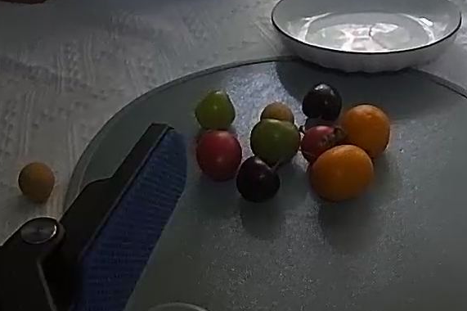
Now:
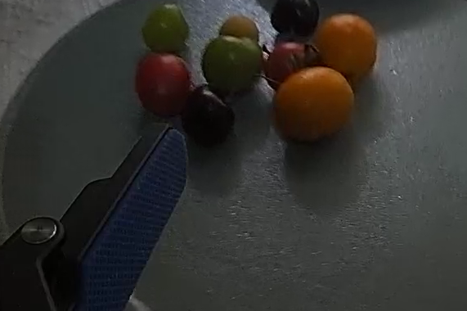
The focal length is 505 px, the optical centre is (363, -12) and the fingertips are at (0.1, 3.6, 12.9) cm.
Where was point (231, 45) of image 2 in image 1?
[275, 126]
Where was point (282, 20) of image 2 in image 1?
[312, 107]
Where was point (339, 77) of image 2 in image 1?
[362, 153]
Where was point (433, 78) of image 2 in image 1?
[433, 156]
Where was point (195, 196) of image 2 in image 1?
[248, 238]
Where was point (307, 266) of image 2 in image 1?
[338, 290]
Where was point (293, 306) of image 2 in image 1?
out of view
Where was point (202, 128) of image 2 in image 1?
[253, 188]
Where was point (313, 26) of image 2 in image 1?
[337, 114]
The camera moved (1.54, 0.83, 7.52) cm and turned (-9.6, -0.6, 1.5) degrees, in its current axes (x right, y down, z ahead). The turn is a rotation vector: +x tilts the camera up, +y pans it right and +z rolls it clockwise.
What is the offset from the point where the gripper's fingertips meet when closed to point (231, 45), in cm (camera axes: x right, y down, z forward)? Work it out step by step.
In image 1: (275, 126)
Lens distortion: small
With the camera's turn undone = (275, 126) rotated by (9.6, 0.6, -1.5) degrees = (286, 40)
Disparity in x = 286 - 231 = 55 px
Pixels from centre = 286 - 363 = -77 px
Depth = (focal length × move right - pixels from centre × move ahead) / disparity = (505 × 1.54 - (-77) × 7.52) / 55 = (777.7 - (-579.04)) / 55 = 1356.74 / 55 = 24.7 cm
Right of the camera ≈ -6.7 cm
Down from the camera ≈ 2.9 cm
From the fingertips = (right, down, depth) - fingertips = (-6.7, 2.9, 24.7) - (0.1, 3.6, 12.9) = (-6.8, -0.7, 11.8) cm
Is that point where the fingertips would close? no
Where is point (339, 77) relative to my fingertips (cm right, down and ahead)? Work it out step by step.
In image 1: (362, 153)
Lens distortion: small
With the camera's turn undone = (362, 153) rotated by (9.6, 0.6, -1.5) degrees = (370, 63)
Disparity in x = 370 - 339 = 31 px
Pixels from centre = 370 - 363 = 7 px
Depth = (focal length × move right - pixels from centre × move ahead) / disparity = (505 × 1.54 - 7 × 7.52) / 31 = (777.7 - 52.64) / 31 = 725.06 / 31 = 23.4 cm
Right of the camera = (x - centre x) × depth / focal length = (339 - 363) × 23.4 / 505 = -1.1 cm
Down from the camera = (y - centre y) × depth / focal length = (77 - (-12)) × 23.4 / 505 = 4.1 cm
From the fingertips = (right, down, depth) - fingertips = (-1.1, 4.1, 23.4) - (0.1, 3.6, 12.9) = (-1.2, 0.5, 10.5) cm
Is that point where the fingertips would close? no
